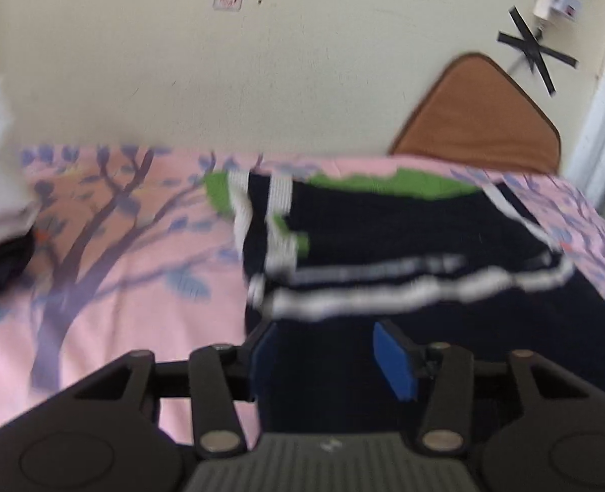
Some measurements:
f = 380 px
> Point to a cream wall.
<270, 45>
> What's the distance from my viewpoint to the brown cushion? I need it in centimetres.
approximately 54.2 cm
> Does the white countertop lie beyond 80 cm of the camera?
no white countertop in this image
